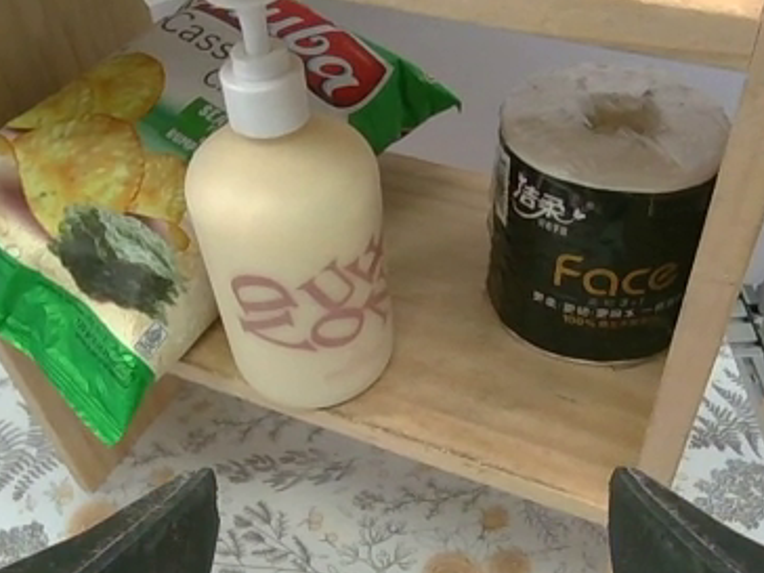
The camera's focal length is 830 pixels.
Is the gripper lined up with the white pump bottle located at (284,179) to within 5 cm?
no
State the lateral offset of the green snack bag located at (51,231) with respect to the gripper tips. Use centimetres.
left 16.8 cm
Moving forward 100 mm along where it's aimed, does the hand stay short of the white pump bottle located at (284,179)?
yes
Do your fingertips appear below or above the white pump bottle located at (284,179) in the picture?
below
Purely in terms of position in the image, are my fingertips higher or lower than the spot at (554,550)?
higher
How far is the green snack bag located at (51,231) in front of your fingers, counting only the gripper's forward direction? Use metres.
about 0.214 m
